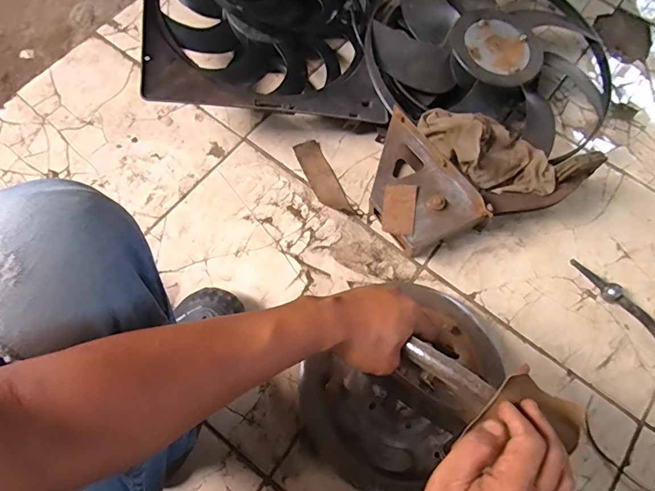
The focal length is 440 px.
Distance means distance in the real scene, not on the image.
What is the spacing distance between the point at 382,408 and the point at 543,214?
0.44 metres

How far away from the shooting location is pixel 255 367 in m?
0.31

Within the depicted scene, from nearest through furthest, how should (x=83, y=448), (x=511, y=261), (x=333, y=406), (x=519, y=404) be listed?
(x=83, y=448) → (x=519, y=404) → (x=333, y=406) → (x=511, y=261)

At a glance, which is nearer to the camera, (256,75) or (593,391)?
(593,391)

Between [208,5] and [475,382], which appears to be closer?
[475,382]

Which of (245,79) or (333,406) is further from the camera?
(245,79)

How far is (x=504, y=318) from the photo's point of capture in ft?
2.38

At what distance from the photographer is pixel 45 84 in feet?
2.68

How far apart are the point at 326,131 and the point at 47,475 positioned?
0.69m

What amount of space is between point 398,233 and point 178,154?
1.371 ft

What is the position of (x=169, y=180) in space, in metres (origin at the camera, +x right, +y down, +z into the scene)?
(-0.278, -0.114, 0.783)

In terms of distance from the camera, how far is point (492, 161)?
2.363 feet

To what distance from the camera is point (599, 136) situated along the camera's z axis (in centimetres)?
84.0

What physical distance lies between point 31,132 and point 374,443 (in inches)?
30.81

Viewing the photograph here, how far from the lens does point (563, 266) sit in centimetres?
75.7

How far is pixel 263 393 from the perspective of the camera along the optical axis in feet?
2.17

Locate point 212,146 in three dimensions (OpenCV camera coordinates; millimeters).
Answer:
(-208, -179, 807)

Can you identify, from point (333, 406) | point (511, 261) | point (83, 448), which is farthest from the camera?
point (511, 261)

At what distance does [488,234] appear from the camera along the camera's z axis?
76.9 cm

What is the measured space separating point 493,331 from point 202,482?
48.7 cm

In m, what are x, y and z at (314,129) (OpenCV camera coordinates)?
(-0.024, -0.213, 0.819)

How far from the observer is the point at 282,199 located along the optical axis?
784mm

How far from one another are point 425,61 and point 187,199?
0.48 metres
